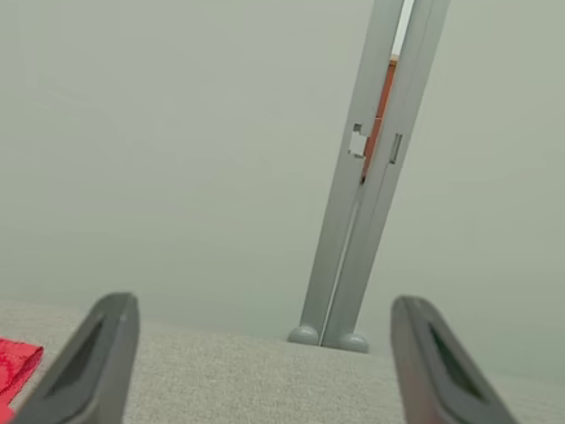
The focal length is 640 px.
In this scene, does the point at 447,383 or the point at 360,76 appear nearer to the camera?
the point at 447,383

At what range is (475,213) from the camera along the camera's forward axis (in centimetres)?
78.8

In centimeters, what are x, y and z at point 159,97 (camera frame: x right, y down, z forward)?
(-13.9, -12.8, 72.4)

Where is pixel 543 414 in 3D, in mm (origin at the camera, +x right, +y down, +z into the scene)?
(191, 148, 459)

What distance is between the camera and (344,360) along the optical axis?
49.5 centimetres

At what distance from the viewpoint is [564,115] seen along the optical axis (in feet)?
2.499

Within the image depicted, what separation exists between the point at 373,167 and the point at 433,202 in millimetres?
88

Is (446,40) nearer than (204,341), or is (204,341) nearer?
(204,341)

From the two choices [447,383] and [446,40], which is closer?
[447,383]

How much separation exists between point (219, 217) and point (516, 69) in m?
0.377

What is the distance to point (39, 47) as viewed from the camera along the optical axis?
2.294 ft

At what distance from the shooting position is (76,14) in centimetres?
69.3

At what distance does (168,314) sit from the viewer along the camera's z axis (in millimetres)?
794

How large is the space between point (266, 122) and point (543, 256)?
38.6cm

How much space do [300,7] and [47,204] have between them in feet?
1.209

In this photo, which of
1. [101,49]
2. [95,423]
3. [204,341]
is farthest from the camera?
[101,49]

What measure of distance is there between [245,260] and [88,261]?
0.638 ft

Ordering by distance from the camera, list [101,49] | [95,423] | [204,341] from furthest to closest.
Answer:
[101,49] → [204,341] → [95,423]

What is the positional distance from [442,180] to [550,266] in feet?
0.611

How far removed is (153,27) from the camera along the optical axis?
70.3 centimetres

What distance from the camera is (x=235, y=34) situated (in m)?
0.712

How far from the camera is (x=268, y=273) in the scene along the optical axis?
79.2 centimetres

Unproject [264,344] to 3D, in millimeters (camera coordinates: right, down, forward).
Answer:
(-14, 104, 489)
